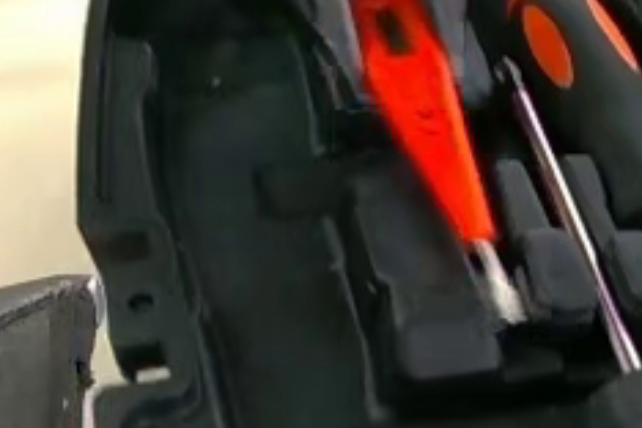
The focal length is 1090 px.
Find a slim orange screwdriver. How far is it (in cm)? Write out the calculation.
Pixel: (410, 72)
Edges: (395, 133), (458, 108)
Size in the image = √((458 − 395)² + (133 − 108)²) = 68 px
True size ≈ 1.4 cm
Depth = focal length × true size ÷ size in the image = 1090 × 1.4 ÷ 68 = 22.4 cm
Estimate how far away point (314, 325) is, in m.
0.220
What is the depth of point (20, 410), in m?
0.081
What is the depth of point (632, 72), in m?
0.254
